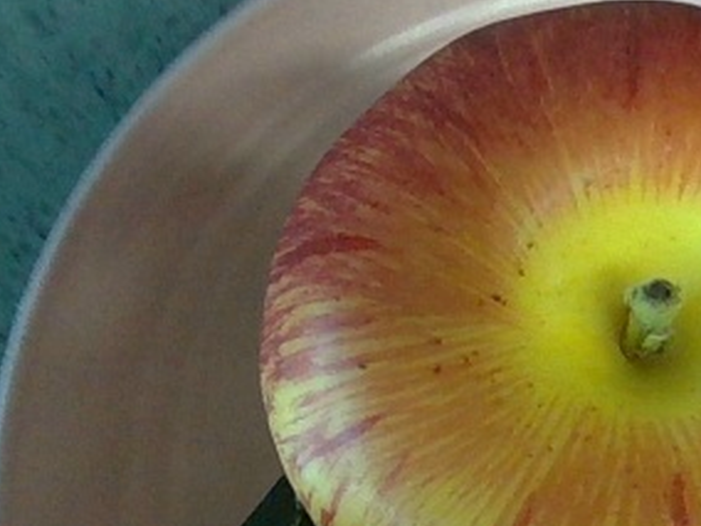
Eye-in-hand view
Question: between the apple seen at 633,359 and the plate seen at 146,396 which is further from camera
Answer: The plate is further away.

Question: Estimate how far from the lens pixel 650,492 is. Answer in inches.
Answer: Maybe 2.8in.

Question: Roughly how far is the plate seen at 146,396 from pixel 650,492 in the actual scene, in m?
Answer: They're about 0.113m apart.

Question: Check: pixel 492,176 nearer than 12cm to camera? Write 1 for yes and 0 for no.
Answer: 1

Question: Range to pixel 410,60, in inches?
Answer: Approximately 7.3in.

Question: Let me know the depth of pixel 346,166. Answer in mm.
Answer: Around 88mm.

